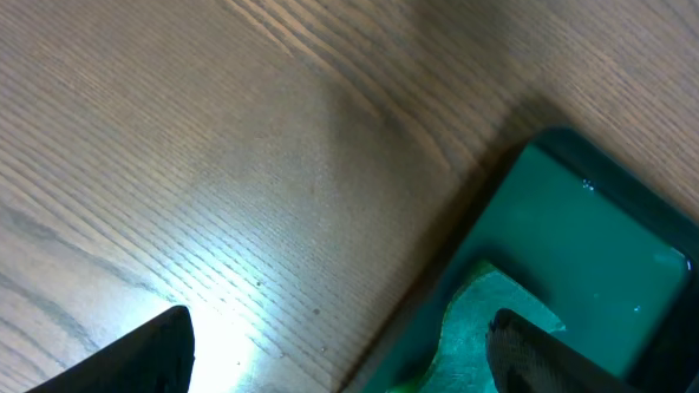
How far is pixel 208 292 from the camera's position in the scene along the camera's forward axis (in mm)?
265

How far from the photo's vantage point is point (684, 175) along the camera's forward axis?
0.977 ft

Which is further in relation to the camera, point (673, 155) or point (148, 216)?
point (673, 155)

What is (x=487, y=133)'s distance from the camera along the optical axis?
0.282 metres

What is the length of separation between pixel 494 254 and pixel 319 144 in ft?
0.491

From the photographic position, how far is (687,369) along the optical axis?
0.267m

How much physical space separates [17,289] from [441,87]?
0.325 meters

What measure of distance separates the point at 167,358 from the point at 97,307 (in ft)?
0.743

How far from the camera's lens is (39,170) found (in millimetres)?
252

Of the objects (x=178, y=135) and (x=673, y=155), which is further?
(x=673, y=155)

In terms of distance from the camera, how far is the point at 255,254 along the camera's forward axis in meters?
0.268

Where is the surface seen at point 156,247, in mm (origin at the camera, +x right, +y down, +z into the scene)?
(-133, 35, 261)

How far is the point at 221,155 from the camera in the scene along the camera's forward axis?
10.38 inches

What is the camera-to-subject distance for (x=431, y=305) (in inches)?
10.78

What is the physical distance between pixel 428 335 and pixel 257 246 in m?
0.136

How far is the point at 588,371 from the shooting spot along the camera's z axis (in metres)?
0.065

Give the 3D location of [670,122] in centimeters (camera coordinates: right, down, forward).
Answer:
(24.6, -5.7, 29.6)

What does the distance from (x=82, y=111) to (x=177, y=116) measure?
0.064 m

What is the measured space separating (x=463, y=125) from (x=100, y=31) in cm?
26.0

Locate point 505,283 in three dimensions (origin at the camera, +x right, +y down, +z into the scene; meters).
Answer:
(0.104, 0.058, 0.257)
